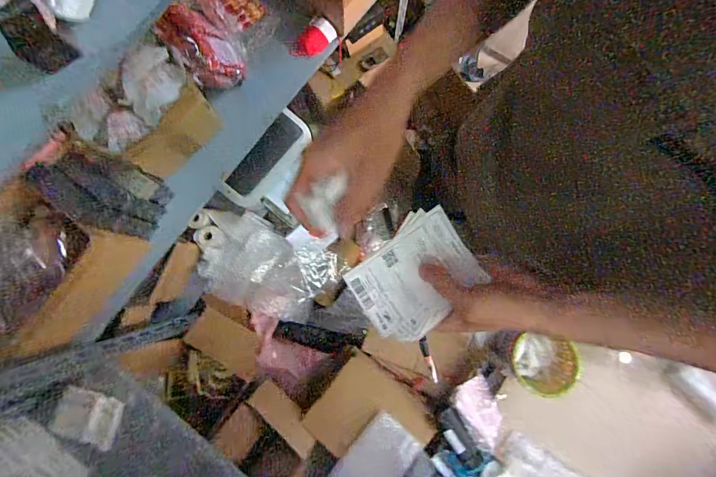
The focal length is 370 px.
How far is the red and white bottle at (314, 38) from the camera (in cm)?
100.3
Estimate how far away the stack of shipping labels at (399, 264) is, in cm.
38.2
